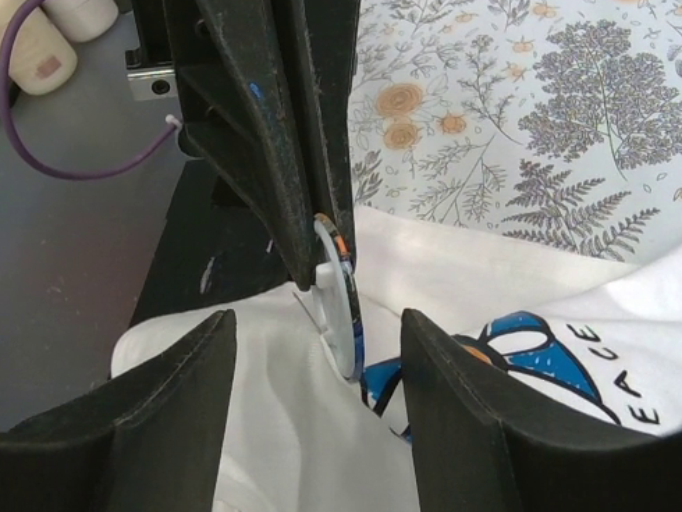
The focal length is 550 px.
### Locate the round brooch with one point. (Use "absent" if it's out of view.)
(337, 295)

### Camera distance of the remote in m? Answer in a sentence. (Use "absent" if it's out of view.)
absent

